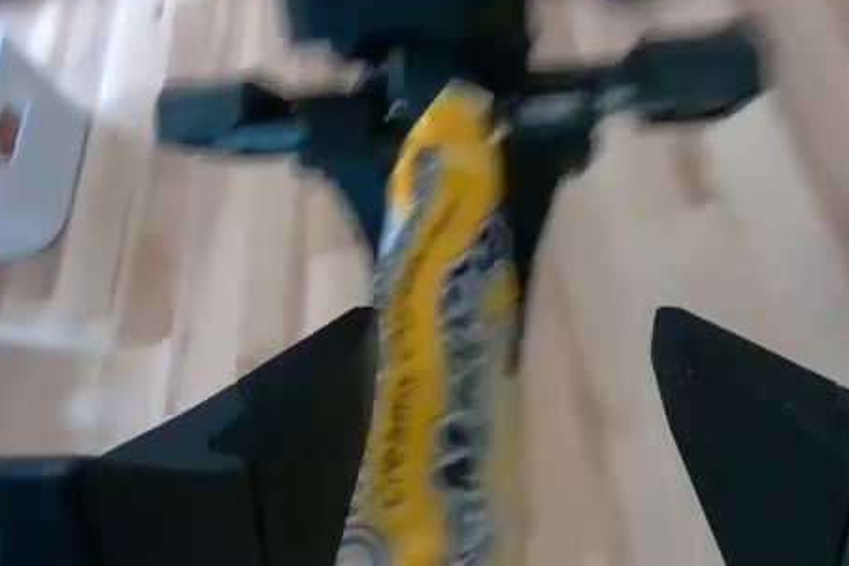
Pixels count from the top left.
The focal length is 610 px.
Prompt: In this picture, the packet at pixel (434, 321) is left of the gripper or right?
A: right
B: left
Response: B

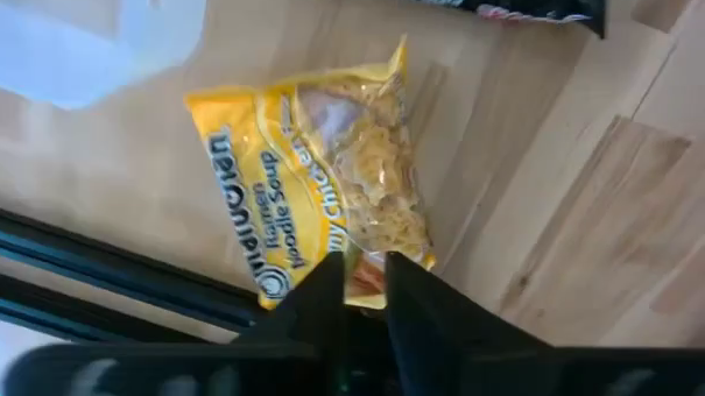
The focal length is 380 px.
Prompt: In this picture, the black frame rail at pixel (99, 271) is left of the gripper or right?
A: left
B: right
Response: A

